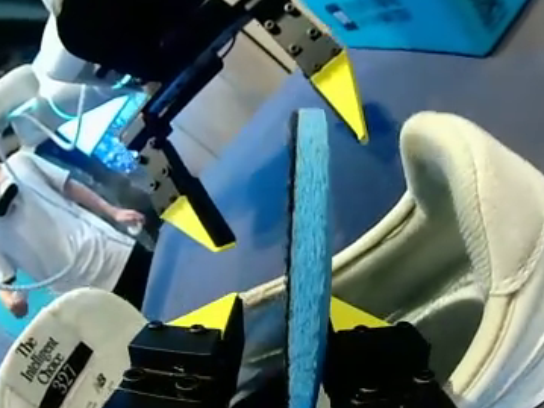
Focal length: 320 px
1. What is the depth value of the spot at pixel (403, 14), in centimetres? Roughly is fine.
~28 cm.
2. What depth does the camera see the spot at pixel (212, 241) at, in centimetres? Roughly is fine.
~16 cm.
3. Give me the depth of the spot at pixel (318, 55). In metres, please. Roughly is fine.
~0.13 m.
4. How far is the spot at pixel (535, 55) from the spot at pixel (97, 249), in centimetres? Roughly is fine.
~128 cm.
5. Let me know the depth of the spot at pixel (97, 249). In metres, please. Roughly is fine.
~1.06 m.
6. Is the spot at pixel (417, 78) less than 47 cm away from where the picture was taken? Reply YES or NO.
YES.
